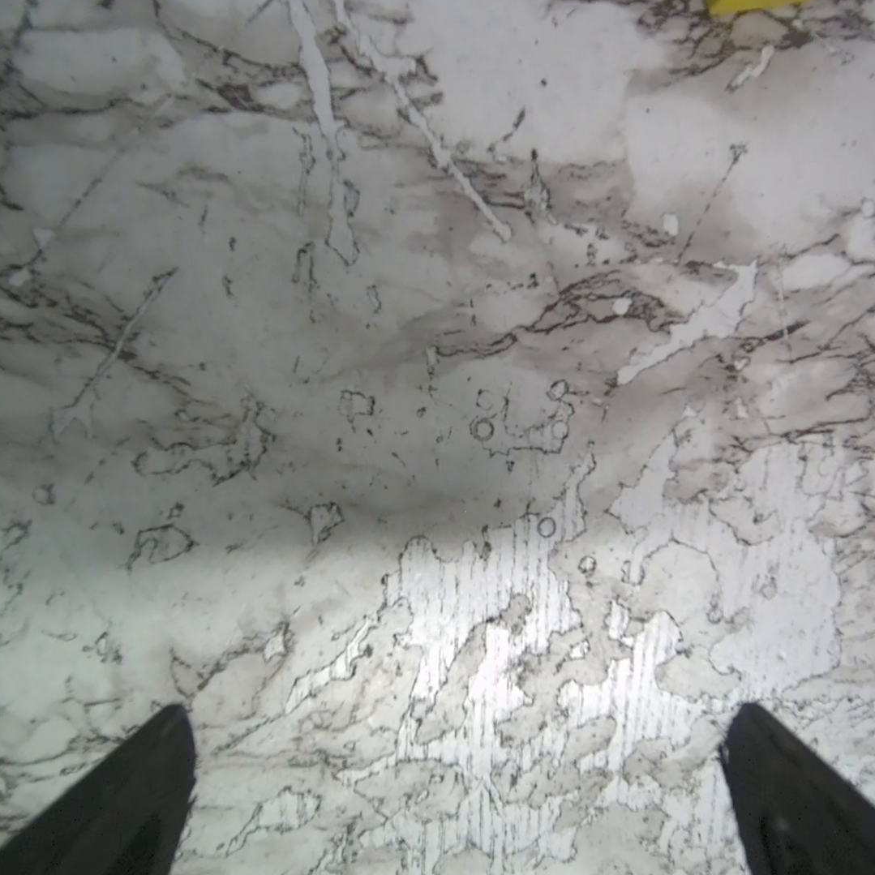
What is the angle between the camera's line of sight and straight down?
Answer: 10°
